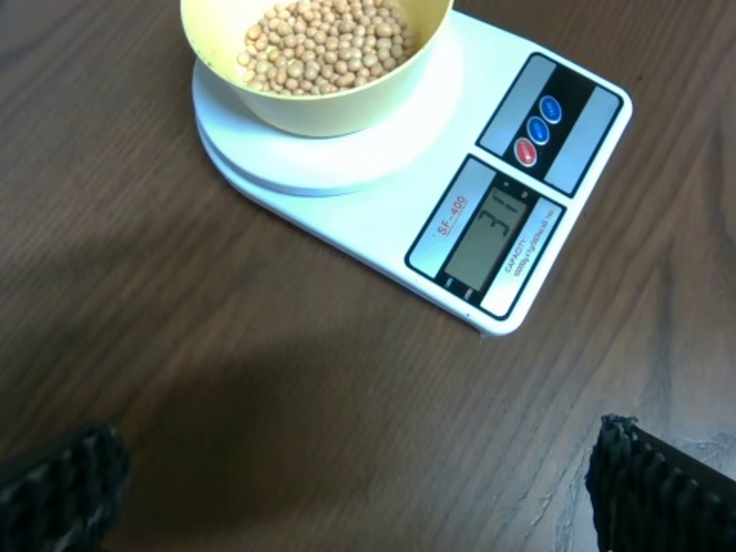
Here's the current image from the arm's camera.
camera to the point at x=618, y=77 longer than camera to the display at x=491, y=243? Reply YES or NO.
YES
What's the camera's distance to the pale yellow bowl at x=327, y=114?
about 0.212 m
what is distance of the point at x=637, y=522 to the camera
about 0.084 m
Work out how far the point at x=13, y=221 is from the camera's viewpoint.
about 0.284 m
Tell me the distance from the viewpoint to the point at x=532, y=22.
about 0.302 m
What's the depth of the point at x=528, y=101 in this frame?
about 0.261 m
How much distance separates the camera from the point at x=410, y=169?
about 0.251 m
